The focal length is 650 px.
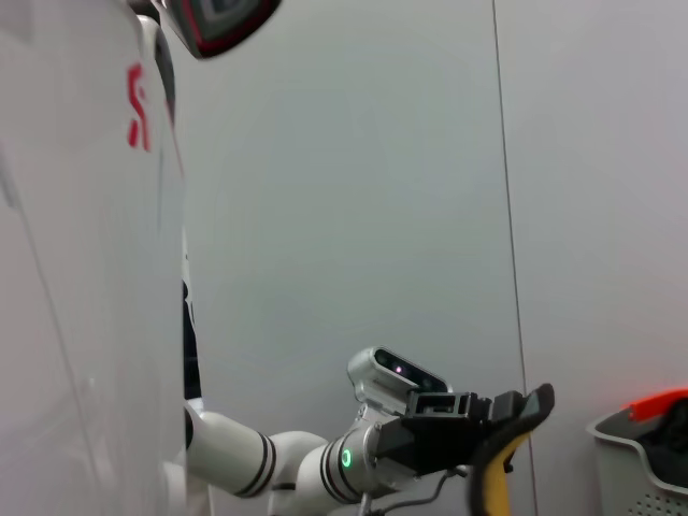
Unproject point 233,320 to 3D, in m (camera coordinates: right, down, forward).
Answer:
(-0.144, 0.075, 0.796)

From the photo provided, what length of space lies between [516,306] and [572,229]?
12.2 centimetres

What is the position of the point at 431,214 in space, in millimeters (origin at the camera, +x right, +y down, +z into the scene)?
(101, -57, 818)

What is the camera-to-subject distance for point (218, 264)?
2.596ft

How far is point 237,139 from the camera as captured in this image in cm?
78.9

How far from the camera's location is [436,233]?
0.821 meters

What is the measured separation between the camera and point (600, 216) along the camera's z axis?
0.836 metres

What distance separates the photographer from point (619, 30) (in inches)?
31.85

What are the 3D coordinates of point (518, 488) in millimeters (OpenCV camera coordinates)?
(218, 298, 854)

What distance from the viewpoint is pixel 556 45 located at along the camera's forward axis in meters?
0.809

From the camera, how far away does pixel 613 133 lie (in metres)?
0.824

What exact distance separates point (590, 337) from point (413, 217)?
10.96 inches

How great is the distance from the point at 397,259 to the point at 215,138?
0.267 m

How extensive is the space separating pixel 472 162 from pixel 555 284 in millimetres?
190

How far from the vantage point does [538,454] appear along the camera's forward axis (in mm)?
854

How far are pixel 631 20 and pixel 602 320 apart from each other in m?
0.375

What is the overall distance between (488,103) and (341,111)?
0.184 metres

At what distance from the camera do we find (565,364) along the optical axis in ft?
2.778
